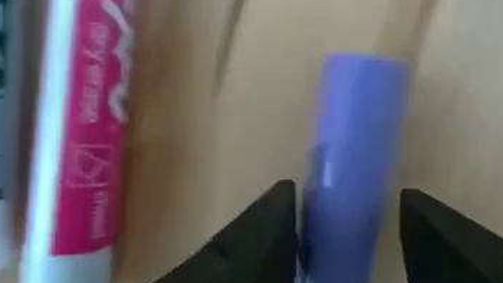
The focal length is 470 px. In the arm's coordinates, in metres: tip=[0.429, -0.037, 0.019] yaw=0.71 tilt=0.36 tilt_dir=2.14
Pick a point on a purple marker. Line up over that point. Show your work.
Purple marker: at (354, 137)
Where the gripper would land: (350, 207)
Offset right in the picture ≈ -0.001 m
Offset up in the picture ≈ 0.017 m
Picture right, in the arm's axes = (cos(yaw), sin(yaw)) = (cos(0.71), sin(0.71)) = (0.758, 0.652)
Picture up, in the arm's axes = (-sin(yaw), cos(yaw)) = (-0.652, 0.758)
Move = offset right · picture right + offset up · picture up = -0.001 · (0.758, 0.652) + 0.017 · (-0.652, 0.758) = (-0.012, 0.012) m
New position = tip + move = (0.429, -0.037) + (-0.012, 0.012) = (0.417, -0.025) m
Length of the move = √((-0.012)² + 0.012²) = 0.017 m
Lined up already (within 0.02 m)? 0.017 < 0.02, so yes
